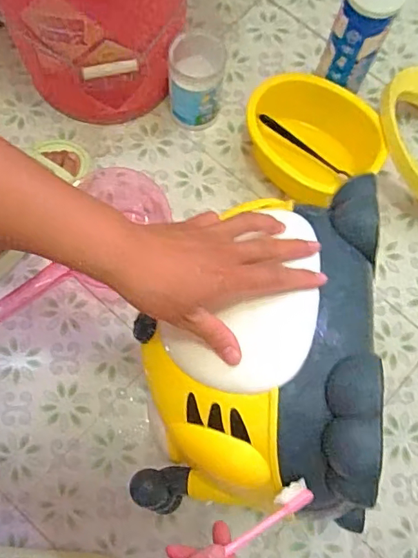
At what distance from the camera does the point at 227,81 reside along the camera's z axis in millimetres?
880

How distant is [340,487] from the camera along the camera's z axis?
1.196 feet

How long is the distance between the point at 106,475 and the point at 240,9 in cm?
81.5

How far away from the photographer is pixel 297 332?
0.370 m

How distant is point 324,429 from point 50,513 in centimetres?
48.0

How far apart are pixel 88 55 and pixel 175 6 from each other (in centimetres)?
13.0

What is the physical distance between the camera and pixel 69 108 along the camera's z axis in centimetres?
80.7

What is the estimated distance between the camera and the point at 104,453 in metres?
0.665

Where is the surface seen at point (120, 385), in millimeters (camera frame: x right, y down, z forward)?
(-136, 166, 697)

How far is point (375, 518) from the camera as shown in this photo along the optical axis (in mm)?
668

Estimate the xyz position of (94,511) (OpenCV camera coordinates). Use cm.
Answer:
(-16.8, 33.8, 63.8)

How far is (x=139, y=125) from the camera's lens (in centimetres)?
83.3

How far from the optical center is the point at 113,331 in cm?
72.1

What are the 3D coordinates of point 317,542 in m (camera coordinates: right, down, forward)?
(0.149, 0.377, 0.646)

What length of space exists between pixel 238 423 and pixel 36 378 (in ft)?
1.427

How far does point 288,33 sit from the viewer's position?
920 millimetres
